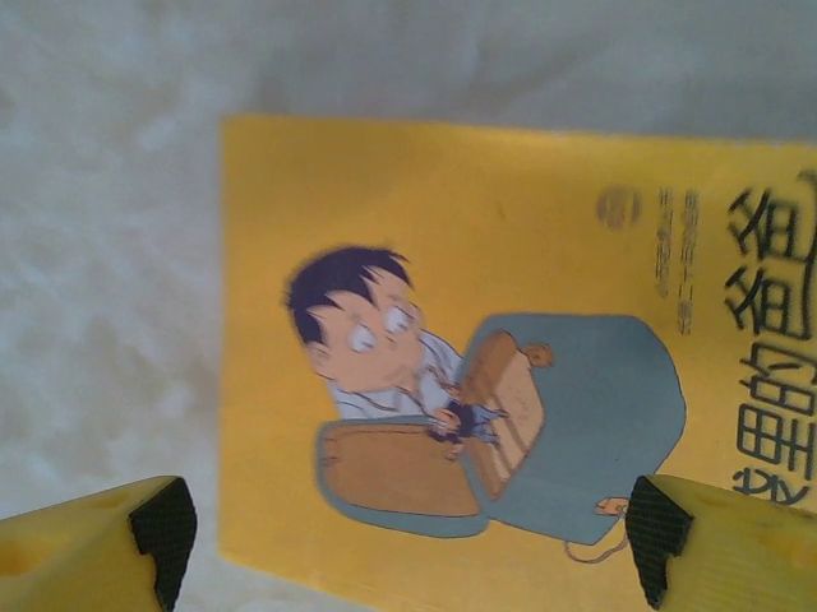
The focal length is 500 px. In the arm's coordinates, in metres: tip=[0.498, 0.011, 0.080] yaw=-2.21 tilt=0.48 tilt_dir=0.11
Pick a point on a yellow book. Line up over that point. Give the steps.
Yellow book: pixel (489, 325)
Spot straight below the gripper: (465, 427)
Error right in the picture ~ 0.006 m
Error up in the picture ~ 0.028 m
Picture right, in the arm's axes = (cos(yaw), sin(yaw)) = (cos(-2.21), sin(-2.21)) = (-0.597, -0.803)
Picture up, in the arm's axes = (-sin(yaw), cos(yaw)) = (0.803, -0.597)
Move = error right * picture right + error up * picture up = 0.006 * (-0.597, -0.803) + 0.028 * (0.803, -0.597) = (0.019, -0.022) m
New position = tip + move = (0.498, 0.011) + (0.019, -0.022) = (0.517, -0.011) m
Distance to move = sqrt(0.019**2 + (-0.022)**2) = 0.029 m
Lined up before moving (within 0.02 m)? 0.029 >= 0.02, so no
